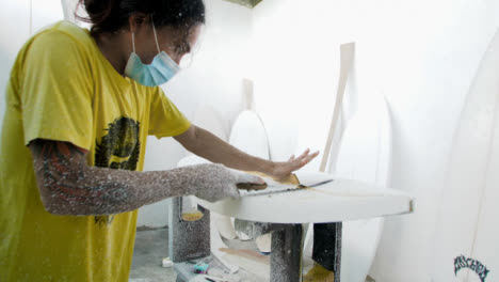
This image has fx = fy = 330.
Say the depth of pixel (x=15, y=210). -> It's roughly 62.6 cm from the lens.
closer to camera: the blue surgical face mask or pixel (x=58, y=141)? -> Should be pixel (x=58, y=141).
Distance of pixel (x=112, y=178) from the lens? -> Around 57.5 cm.
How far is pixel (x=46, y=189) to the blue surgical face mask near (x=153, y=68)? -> The distance is about 34.7 cm.
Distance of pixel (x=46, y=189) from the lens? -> Looks like 53.5 cm.
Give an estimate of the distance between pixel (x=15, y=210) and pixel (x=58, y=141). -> Roughly 20.8 cm in a straight line.
